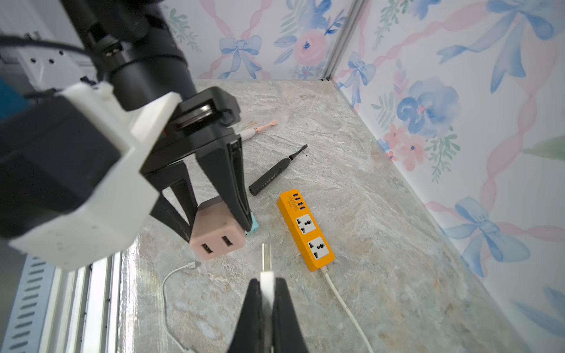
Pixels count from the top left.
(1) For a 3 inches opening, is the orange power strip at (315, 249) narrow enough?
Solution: yes
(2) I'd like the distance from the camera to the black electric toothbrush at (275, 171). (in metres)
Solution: 0.481 metres
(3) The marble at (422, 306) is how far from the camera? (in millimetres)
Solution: 405 millimetres
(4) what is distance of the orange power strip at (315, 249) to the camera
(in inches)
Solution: 15.3 inches
